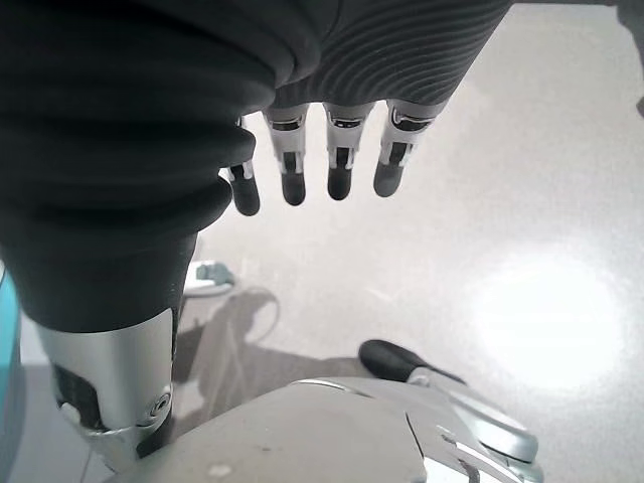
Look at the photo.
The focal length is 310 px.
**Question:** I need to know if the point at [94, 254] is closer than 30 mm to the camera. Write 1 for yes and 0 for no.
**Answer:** 0

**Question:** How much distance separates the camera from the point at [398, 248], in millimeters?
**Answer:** Around 602 mm.

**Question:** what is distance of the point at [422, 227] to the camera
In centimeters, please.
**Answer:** Maybe 59.4 cm.

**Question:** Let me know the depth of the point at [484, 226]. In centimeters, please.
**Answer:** Somewhere near 56.1 cm.

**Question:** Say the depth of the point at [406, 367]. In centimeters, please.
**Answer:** 54.9 cm or so.

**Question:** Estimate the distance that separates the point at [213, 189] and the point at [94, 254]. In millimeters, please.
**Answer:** Around 24 mm, point to point.

